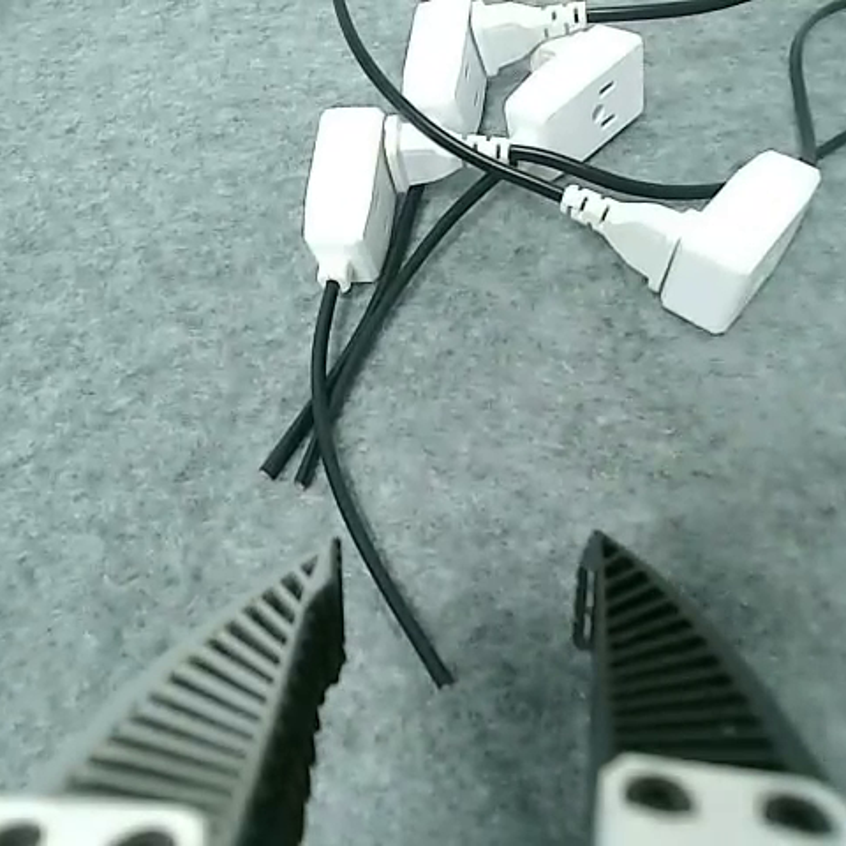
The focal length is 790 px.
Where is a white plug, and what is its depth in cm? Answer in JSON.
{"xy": [351, 194], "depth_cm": 24.0}
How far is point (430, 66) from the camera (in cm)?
26.7
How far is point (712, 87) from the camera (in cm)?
28.7
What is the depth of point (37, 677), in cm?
19.8
